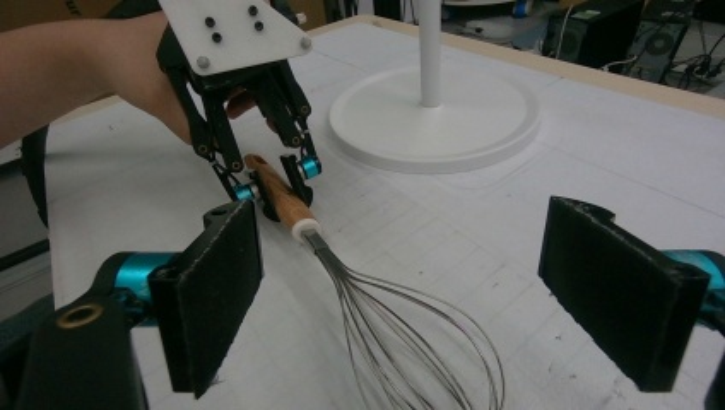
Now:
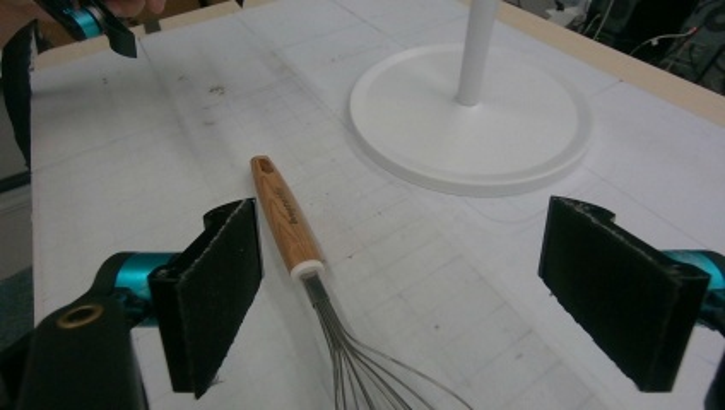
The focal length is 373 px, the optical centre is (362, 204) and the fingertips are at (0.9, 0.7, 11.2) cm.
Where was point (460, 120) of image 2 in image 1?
[426, 118]
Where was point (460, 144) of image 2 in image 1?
[428, 135]
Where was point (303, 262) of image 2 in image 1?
[303, 219]
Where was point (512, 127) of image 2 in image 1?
[471, 118]
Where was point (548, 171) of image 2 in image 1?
[504, 145]
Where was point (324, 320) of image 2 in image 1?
[326, 261]
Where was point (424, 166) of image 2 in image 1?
[398, 154]
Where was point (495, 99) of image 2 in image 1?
[454, 100]
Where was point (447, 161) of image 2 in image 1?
[417, 148]
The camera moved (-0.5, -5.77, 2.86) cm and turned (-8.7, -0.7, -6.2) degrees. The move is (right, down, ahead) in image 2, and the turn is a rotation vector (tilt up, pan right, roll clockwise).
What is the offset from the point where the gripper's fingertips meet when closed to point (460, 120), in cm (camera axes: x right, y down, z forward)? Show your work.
Same point in image 1: (426, 118)
Lens distortion: small
Without the rotation = (426, 118) rotated by (8.7, 0.7, 6.2) degrees = (446, 64)
Parallax in y = 64 - 120 = -56 px
Pixels from centre = 64 - 204 = -140 px
Depth = (focal length * move down - pixels from centre * move ahead) / parallax = (373 * (-5.77) - (-140) * 2.86) / (-56) = (-2152.21 - (-400.4)) / (-56) = -1751.81 / (-56) = 31.3 cm
Right of the camera = (x - centre x) * depth / focal length = (460 - 362) * 31.3 / 373 = 8.2 cm
Down from the camera = (y - centre y) * depth / focal length = (120 - 204) * 31.3 / 373 = -7.0 cm
From the fingertips = (right, down, depth) - fingertips = (8.2, -7.0, 31.3) - (0.9, 0.7, 11.2) = (7.3, -7.7, 20.1) cm
If I closed now, would that point be between the fingertips? no
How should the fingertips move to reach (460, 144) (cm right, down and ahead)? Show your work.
Same point in image 1: (428, 135)
Lens distortion: small
Without the rotation = (428, 135) rotated by (8.7, 0.7, 6.2) degrees = (446, 82)
Parallax in y = 82 - 144 = -62 px
Pixels from centre = 82 - 204 = -122 px
Depth = (focal length * move down - pixels from centre * move ahead) / parallax = (373 * (-5.77) - (-122) * 2.86) / (-62) = (-2152.21 - (-348.92)) / (-62) = -1803.29 / (-62) = 29.1 cm
Right of the camera = (x - centre x) * depth / focal length = (460 - 362) * 29.1 / 373 = 7.6 cm
Down from the camera = (y - centre y) * depth / focal length = (144 - 204) * 29.1 / 373 = -4.7 cm
From the fingertips = (right, down, depth) - fingertips = (7.6, -4.7, 29.1) - (0.9, 0.7, 11.2) = (6.7, -5.4, 17.9) cm
If I closed now, would that point be between the fingertips? no
